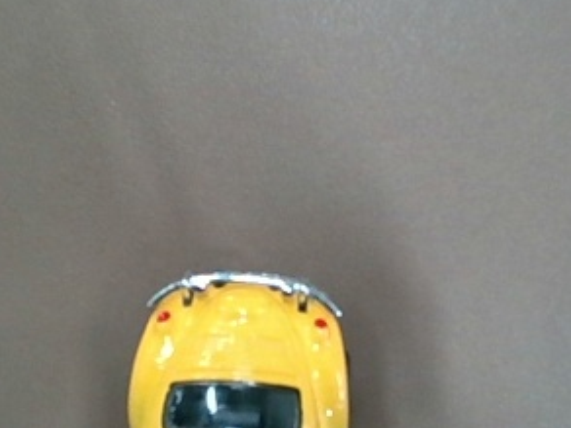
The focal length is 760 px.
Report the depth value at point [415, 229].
6.6 inches.
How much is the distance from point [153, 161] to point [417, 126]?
2.3 inches.
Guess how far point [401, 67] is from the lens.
6.6 inches.
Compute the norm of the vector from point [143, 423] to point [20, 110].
3.0 inches.
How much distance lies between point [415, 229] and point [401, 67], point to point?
1.4 inches.
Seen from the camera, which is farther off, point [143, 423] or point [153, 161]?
Point [153, 161].
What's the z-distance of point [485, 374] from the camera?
6.7 inches.
